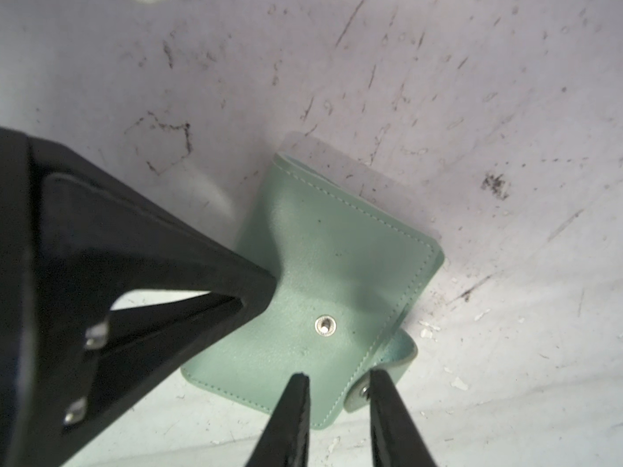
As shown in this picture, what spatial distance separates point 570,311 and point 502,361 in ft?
0.128

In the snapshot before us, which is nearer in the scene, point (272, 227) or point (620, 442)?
point (272, 227)

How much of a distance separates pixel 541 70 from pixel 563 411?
0.164m

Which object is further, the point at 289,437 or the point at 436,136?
the point at 436,136

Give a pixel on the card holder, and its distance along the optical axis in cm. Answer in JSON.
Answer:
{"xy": [332, 255], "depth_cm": 12.1}

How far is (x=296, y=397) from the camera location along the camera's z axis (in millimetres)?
84

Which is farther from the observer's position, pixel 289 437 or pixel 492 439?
pixel 492 439

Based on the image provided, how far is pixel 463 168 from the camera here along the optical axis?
11.6cm

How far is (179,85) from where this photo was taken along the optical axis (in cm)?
11.4

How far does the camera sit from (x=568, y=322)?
0.446ft

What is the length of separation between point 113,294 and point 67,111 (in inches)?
3.59

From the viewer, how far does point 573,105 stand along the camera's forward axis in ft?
0.344

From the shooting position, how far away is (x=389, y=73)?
107mm

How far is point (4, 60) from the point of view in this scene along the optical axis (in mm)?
116

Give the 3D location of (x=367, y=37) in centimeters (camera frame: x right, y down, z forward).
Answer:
(2.1, -6.6, 10.4)

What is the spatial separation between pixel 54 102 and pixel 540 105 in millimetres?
186

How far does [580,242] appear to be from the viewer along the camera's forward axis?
0.402 feet

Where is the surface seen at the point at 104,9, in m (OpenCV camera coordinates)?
(-0.072, -0.073, 0.108)
